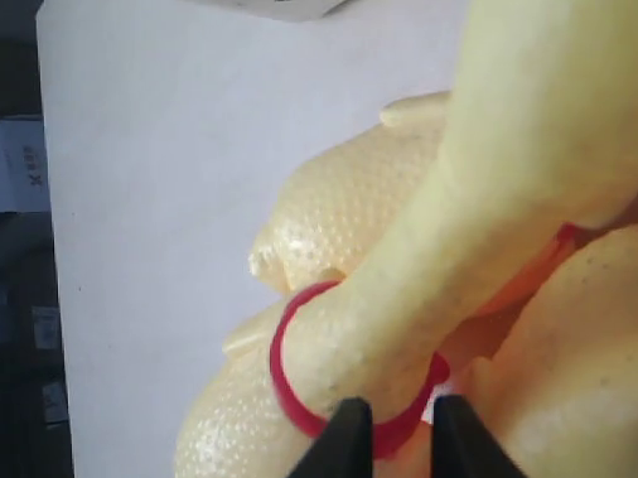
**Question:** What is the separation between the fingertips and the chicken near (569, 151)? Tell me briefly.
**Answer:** Measured at the fingertips, my distance to the chicken near (569, 151) is 2.6 in.

